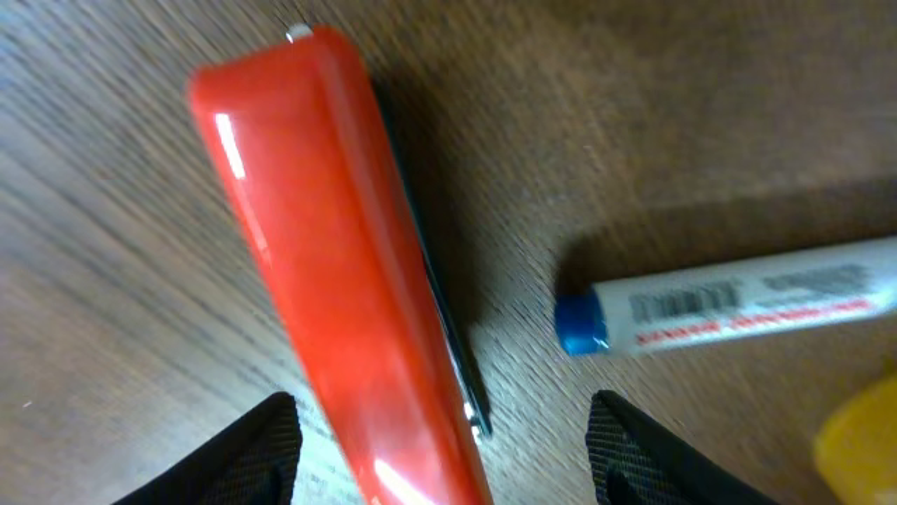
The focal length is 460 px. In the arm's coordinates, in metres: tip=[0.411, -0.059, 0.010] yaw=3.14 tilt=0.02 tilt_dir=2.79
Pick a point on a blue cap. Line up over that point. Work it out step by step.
Blue cap: at (580, 324)
Spot straight below the gripper: (445, 415)
Error right in the image: about 0.028 m
Error up in the image: about 0.018 m
Image right, in the arm's axes = (cos(yaw), sin(yaw)) = (cos(3.14), sin(3.14)) = (-1.000, 0.002)
Image up, in the arm's axes = (-sin(yaw), cos(yaw)) = (-0.002, -1.000)
Move = error right * image right + error up * image up = 0.028 * (-1.000, 0.002) + 0.018 * (-0.002, -1.000) = (-0.028, -0.018) m
Goal = tip + move = (0.411, -0.059) + (-0.028, -0.018) = (0.383, -0.077) m
Length of the move = sqrt((-0.028)^2 + (-0.018)^2) = 0.033 m
Lined up already (within 0.02 m)? 0.033 >= 0.02, so no
